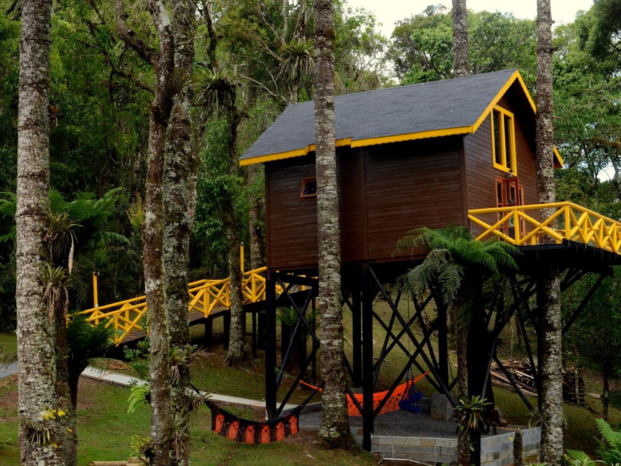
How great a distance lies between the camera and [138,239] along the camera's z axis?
34027mm

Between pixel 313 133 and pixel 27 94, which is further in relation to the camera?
pixel 313 133

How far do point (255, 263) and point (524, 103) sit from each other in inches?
478

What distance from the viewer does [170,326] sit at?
12.5 meters

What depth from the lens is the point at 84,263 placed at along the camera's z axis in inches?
1226

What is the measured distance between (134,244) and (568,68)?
21.7 metres

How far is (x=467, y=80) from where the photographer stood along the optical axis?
797 inches

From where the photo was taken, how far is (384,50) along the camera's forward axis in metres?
45.7

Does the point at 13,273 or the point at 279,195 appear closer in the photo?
the point at 279,195

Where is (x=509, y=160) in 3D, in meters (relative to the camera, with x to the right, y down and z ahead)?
(5.33, -1.94, 19.88)

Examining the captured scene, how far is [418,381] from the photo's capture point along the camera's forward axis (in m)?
28.1

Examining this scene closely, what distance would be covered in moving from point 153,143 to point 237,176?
16832mm

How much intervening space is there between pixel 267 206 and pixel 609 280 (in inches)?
462

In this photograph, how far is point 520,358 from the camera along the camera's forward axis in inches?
1266

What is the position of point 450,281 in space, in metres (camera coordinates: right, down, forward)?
(2.83, 0.99, 14.97)

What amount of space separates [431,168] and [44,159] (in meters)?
9.75

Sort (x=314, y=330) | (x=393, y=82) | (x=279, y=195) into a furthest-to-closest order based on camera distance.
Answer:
(x=393, y=82) > (x=314, y=330) > (x=279, y=195)

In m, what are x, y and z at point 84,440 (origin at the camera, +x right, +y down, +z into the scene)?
(-4.63, 4.24, 15.14)

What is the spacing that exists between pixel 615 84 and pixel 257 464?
2509cm

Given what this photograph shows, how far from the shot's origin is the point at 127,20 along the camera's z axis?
1422 cm

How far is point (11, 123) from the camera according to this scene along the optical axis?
1207 inches

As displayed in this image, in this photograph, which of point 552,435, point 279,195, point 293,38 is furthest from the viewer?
point 293,38

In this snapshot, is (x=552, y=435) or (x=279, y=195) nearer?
(x=552, y=435)
